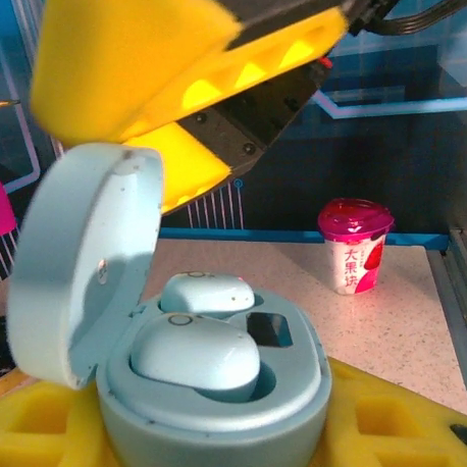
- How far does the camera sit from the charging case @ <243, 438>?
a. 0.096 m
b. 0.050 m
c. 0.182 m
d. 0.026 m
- b
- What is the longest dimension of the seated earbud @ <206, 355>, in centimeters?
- 2.0 cm.
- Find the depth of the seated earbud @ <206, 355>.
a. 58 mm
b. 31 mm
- a
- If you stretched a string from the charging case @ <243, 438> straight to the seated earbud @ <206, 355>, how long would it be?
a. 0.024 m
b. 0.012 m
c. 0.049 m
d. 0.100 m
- b
